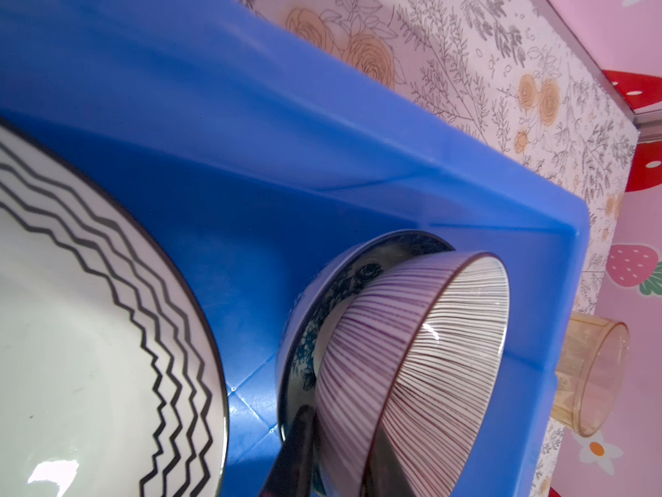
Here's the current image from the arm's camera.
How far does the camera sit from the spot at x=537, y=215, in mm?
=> 112mm
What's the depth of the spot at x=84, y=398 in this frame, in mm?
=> 105mm
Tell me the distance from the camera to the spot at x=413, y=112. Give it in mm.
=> 68mm
